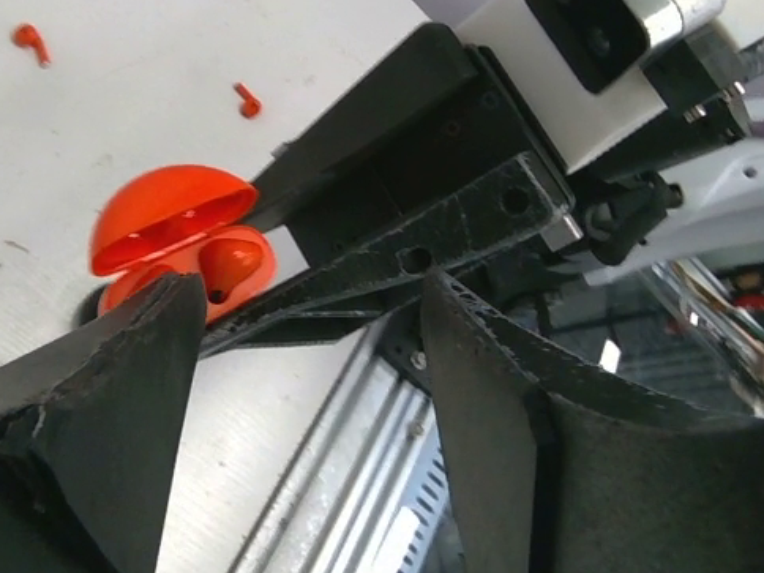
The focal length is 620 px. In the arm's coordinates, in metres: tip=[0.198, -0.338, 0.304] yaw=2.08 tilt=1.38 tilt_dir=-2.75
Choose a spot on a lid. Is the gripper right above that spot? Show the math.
Lid: at (171, 205)
Where the gripper would land: (243, 320)
Gap right in the picture ≈ -0.031 m
Gap up in the picture ≈ 0.018 m
Picture right, in the arm's axes = (cos(yaw), sin(yaw)) = (cos(2.08), sin(2.08)) = (-0.487, 0.873)
Picture up, in the arm's axes = (-sin(yaw), cos(yaw)) = (-0.873, -0.487)
Move = gap right * picture right + gap up * picture up = -0.031 * (-0.487, 0.873) + 0.018 * (-0.873, -0.487) = (-0.001, -0.036) m
Target = tip + move = (0.198, -0.338) + (-0.001, -0.036) = (0.197, -0.374) m
Length of the move = sqrt((-0.001)^2 + (-0.036)^2) = 0.036 m
Lined up (within 0.02 m)? 0.036 >= 0.02, so no
